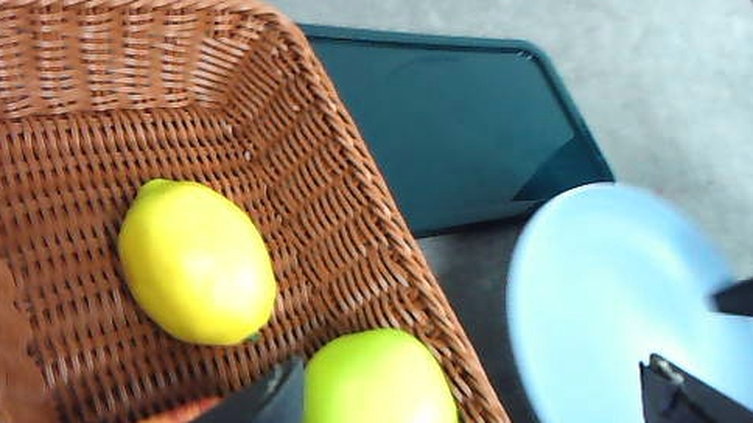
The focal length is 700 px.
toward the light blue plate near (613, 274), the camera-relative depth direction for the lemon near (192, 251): farther
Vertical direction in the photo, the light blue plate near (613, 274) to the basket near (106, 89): up.
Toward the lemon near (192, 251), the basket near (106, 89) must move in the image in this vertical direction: down.
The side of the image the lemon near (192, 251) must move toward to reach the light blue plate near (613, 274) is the right.
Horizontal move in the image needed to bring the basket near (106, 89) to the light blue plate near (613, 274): right.
